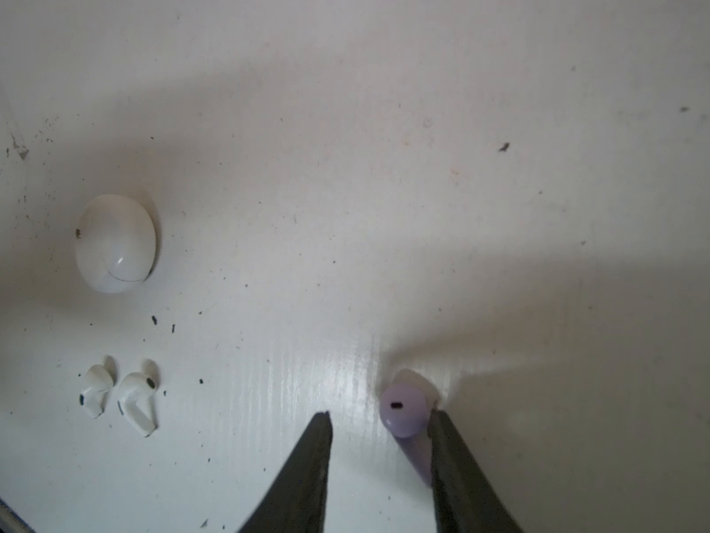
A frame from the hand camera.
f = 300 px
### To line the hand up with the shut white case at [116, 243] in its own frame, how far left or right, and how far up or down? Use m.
left by 0.128 m; up by 0.027 m

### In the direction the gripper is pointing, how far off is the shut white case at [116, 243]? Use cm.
7.5 cm

